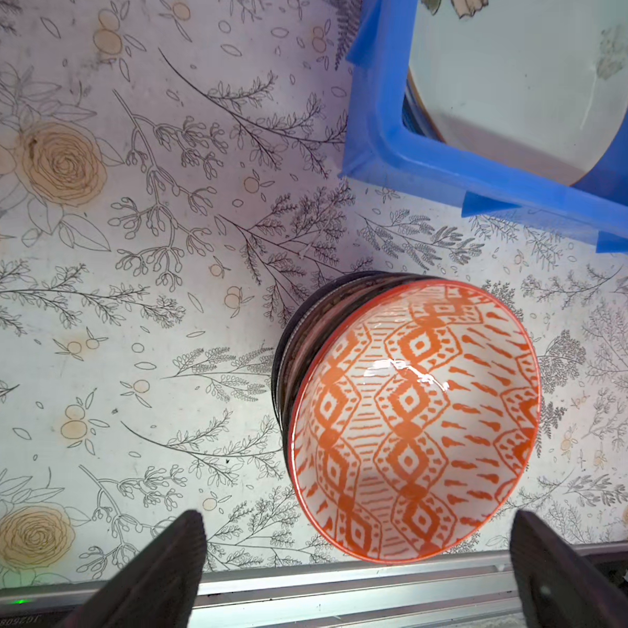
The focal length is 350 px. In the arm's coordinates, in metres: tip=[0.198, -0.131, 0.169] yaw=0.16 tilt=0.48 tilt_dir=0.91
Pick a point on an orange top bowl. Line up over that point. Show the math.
Orange top bowl: pixel (416, 419)
Going straight down, the gripper lands at: (309, 445)
Error right in the image ~ 0.070 m
Error up in the image ~ -0.012 m, after correcting for the viewing angle (in raw pixels, the point is above the landing spot)
Image right, in the arm's axes = (cos(yaw), sin(yaw)) = (cos(0.16), sin(0.16)) = (0.987, 0.159)
Image up, in the arm's axes = (-sin(yaw), cos(yaw)) = (-0.159, 0.987)
Move = error right * image right + error up * image up = 0.070 * (0.987, 0.159) + (-0.012) * (-0.159, 0.987) = (0.071, -0.001) m
New position = tip + move = (0.198, -0.131) + (0.071, -0.001) = (0.269, -0.132) m
Length of the move = sqrt(0.071**2 + (-0.001)**2) = 0.071 m
Lined up before the move (within 0.02 m)? 0.071 >= 0.02, so no
